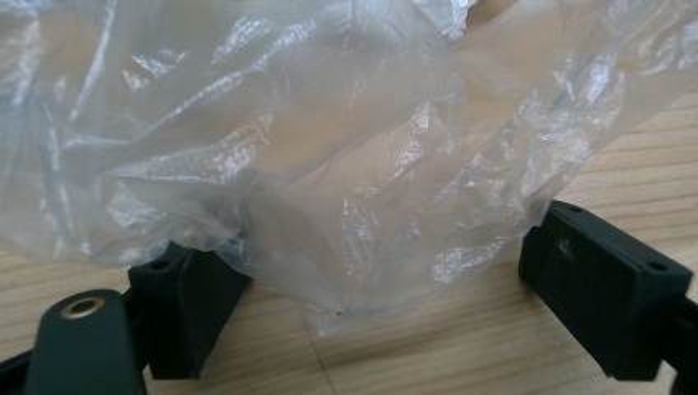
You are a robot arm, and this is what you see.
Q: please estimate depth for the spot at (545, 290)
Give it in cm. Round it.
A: 9
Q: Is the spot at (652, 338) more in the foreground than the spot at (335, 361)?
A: yes
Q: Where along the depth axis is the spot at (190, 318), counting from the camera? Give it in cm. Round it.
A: 7
